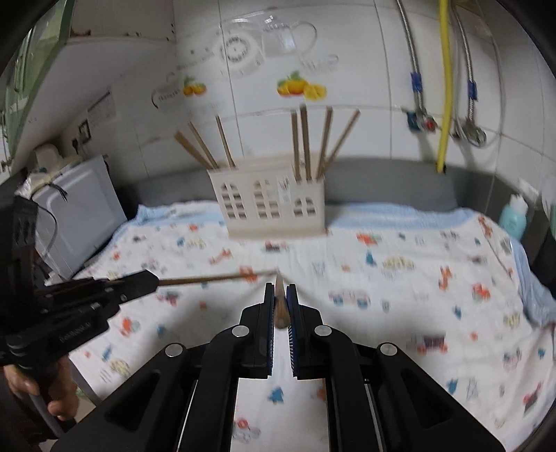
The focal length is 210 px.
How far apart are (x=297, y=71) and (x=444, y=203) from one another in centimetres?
44.1

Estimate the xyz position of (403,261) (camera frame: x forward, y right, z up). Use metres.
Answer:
(0.298, 0.202, -0.039)

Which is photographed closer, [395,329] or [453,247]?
[395,329]

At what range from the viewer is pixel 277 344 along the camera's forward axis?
22.6 cm

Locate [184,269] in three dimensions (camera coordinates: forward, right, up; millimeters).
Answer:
(360, -169, -59)

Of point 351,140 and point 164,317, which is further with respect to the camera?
point 351,140

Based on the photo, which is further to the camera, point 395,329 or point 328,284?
point 328,284

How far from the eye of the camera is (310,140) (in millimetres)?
417

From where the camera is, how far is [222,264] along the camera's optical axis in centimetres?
36.0

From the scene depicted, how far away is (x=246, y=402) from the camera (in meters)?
0.171

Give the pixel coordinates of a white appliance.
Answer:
(80, 216)

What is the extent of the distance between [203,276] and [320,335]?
0.301 meters

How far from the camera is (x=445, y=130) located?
11.80 inches

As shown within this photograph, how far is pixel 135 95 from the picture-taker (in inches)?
15.67

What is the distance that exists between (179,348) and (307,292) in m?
0.235

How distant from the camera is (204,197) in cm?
52.1

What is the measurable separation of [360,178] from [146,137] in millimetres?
574

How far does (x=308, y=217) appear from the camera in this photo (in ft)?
1.204
